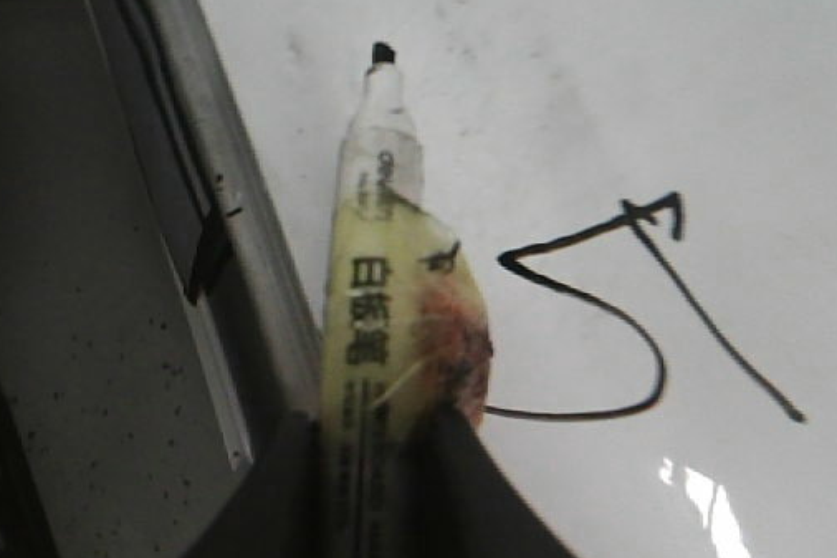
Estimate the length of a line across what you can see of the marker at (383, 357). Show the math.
True size ≈ 2.7 cm
Edges: (323, 355), (488, 362)
Size in the image = √((488 - 323)² + (362 - 355)²) = 165 px
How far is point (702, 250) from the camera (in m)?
0.227
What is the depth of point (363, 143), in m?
0.137
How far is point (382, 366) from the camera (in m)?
0.116
